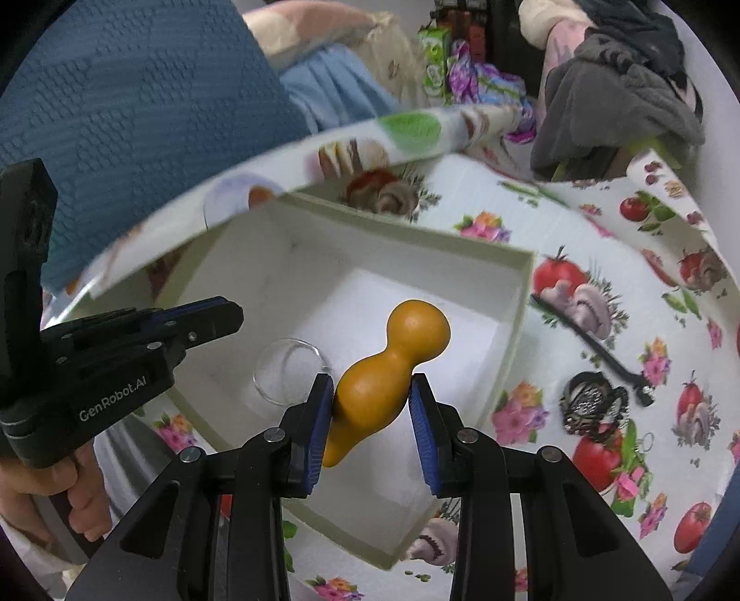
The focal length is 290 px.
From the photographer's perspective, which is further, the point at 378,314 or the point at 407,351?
the point at 378,314

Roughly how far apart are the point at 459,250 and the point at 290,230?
0.588 feet

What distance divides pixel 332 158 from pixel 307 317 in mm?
149

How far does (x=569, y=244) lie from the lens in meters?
0.233

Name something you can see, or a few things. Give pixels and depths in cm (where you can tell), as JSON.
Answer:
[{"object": "white box", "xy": [520, 296]}, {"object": "yellow wooden peg", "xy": [392, 365], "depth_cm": 10.8}, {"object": "thin silver ring", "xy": [287, 370]}]

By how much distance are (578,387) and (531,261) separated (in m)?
0.132

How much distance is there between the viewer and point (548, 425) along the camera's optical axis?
184 millimetres

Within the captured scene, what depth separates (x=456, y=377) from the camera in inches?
8.58

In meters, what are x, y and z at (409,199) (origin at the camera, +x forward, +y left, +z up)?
(0.301, -0.046, 0.122)

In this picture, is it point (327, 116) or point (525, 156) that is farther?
point (525, 156)

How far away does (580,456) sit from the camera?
167mm

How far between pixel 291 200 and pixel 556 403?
0.879 feet

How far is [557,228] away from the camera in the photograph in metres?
0.243

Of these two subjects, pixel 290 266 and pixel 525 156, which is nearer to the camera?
pixel 290 266

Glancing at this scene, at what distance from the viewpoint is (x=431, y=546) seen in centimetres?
16.8

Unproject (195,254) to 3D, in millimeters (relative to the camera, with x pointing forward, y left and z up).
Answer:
(207, 146, 45)

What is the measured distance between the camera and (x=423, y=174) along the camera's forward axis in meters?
0.308

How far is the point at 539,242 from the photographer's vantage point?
0.793ft
